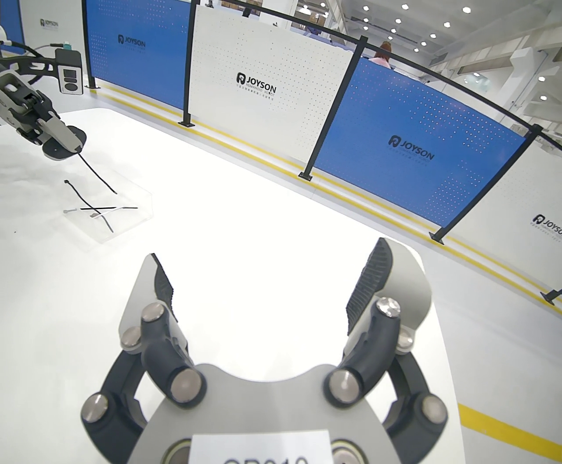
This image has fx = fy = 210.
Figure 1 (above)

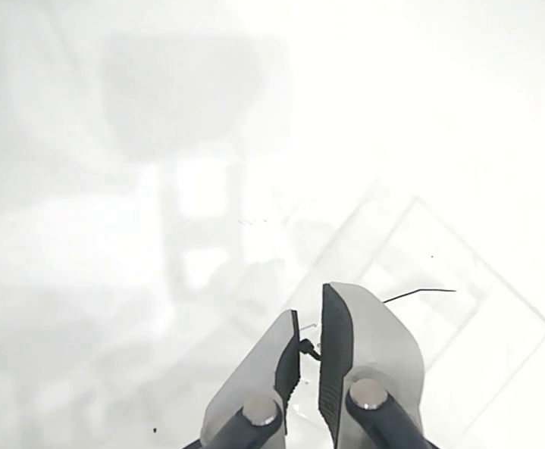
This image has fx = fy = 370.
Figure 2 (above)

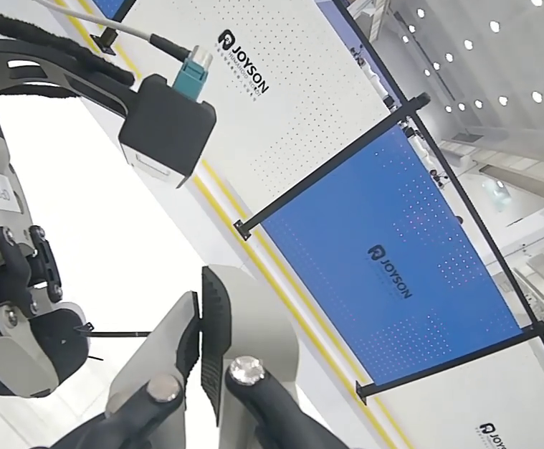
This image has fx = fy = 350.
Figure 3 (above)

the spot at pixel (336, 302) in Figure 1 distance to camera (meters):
0.33
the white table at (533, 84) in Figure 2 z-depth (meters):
0.17
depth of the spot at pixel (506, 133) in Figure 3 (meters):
7.79
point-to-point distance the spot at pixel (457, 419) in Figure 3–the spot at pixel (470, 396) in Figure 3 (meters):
0.20
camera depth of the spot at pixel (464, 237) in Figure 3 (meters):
1.85
